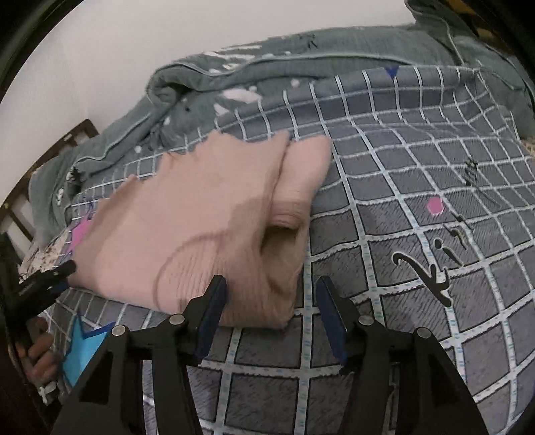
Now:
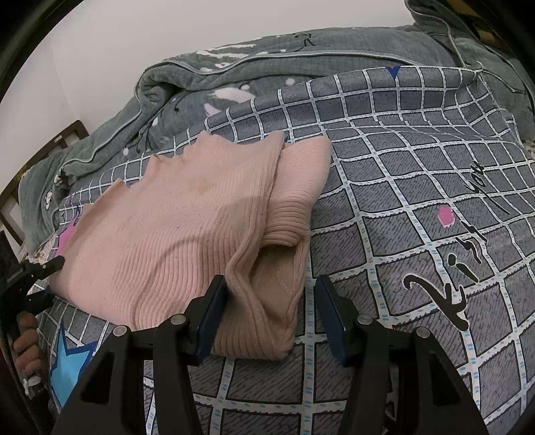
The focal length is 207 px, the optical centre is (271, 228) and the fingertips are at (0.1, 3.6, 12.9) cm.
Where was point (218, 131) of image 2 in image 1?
[227, 130]
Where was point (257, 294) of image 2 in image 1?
[263, 270]
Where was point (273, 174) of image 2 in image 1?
[278, 170]
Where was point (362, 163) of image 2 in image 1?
[360, 159]
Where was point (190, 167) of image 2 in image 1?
[202, 164]
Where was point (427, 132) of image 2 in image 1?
[424, 129]
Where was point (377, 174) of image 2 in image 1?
[372, 167]
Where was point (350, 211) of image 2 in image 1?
[345, 200]
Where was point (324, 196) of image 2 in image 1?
[323, 188]
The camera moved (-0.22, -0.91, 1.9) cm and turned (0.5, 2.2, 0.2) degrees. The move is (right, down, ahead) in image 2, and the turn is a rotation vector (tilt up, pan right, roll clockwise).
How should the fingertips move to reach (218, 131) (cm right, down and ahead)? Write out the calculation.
Match in image 1: (227, 130)
Lens distortion: too large to triangulate
Estimated depth ≈ 29.7 cm
Right of the camera ≈ -8.5 cm
Down from the camera ≈ -15.5 cm
Offset = (right, down, depth) − fingertips = (-8.5, -15.5, 29.7) − (0.1, 3.6, 12.9) = (-8.6, -19.1, 16.8) cm
Between the fingers? no
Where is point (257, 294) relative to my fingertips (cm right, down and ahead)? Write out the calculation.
Match in image 1: (263, 270)
Lens distortion: too large to triangulate
Estimated depth ≈ 11.3 cm
Right of the camera = (x − centre x) × depth ÷ focal length = (257 − 271) × 11.3 ÷ 207 = -0.8 cm
Down from the camera = (y − centre y) × depth ÷ focal length = (294 − 228) × 11.3 ÷ 207 = 3.6 cm
Offset = (right, down, depth) − fingertips = (-0.8, 3.6, 11.3) − (0.1, 3.6, 12.9) = (-0.9, 0.0, -1.6) cm
Between the fingers? yes
